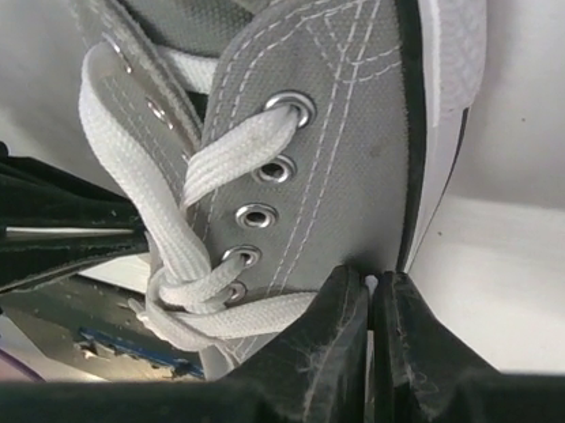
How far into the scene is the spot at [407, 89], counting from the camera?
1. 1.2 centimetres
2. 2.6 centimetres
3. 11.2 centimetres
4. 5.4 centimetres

3.

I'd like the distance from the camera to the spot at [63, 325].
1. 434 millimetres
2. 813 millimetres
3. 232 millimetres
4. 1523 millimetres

1.

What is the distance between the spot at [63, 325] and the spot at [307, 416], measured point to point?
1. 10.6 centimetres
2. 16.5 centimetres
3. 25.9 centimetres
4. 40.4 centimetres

4.

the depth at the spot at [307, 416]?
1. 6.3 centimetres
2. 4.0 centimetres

1.

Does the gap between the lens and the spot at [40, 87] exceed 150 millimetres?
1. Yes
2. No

1.

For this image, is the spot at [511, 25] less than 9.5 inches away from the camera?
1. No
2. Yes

2.

